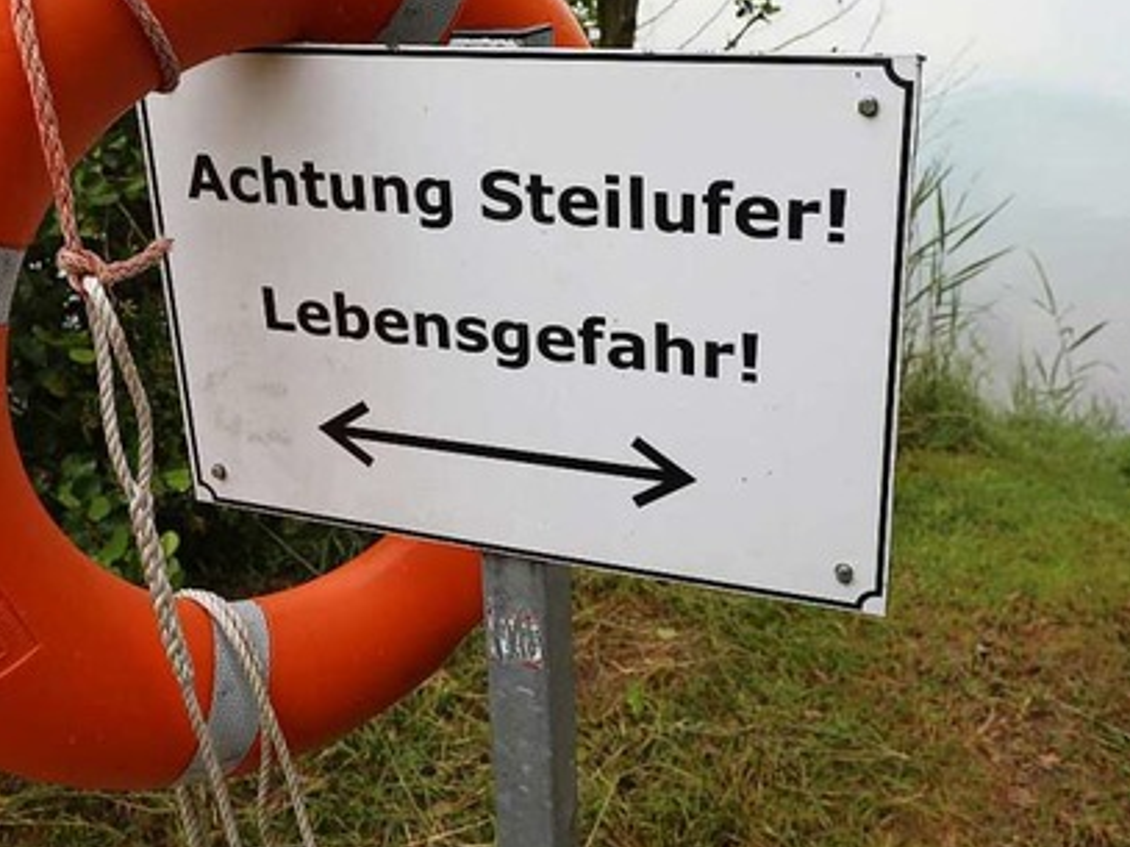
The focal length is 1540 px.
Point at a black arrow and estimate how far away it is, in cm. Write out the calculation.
Pixel: (651, 473)
Opposite edges: (323, 426), (692, 481)
Size in pixels = sqrt((692 - 323)^2 + (481 - 426)^2) = 373 px
True size: about 29.3 cm
Depth = focal length * true size / size in pixels = 1540 * 29.3 / 373 = 121.0 cm
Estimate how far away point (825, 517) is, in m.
1.18
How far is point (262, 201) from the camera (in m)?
1.26
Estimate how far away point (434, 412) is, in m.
1.27
